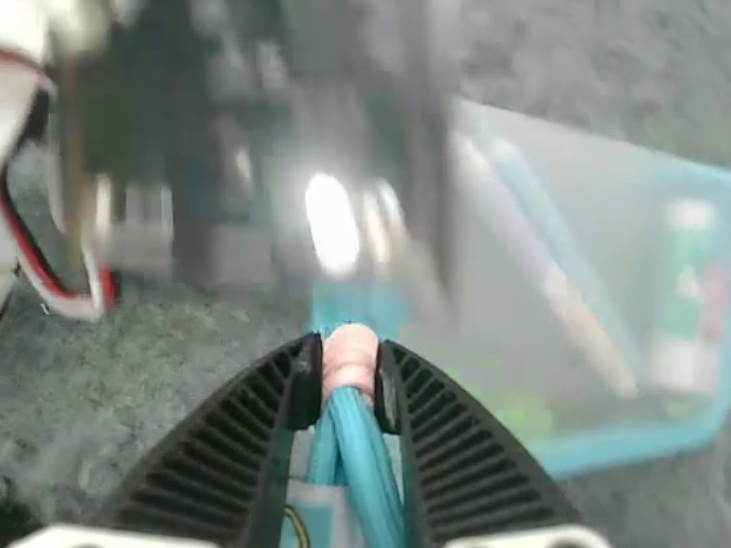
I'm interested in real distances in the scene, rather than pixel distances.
distance from the spot at pixel (x=710, y=240) to the spot at pixel (x=50, y=316) is roughly 30.8 centimeters
Looking through the camera, the spot at pixel (x=525, y=262) is about 27.7 centimeters away.
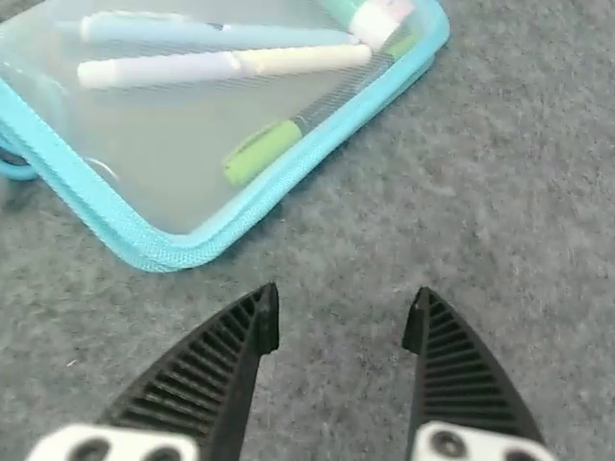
distance from the spot at pixel (x=228, y=386) to the spot at pixel (x=549, y=156) is roughly 23.5 centimeters
Looking through the camera, the spot at pixel (x=404, y=299) is about 20.4 centimeters away.
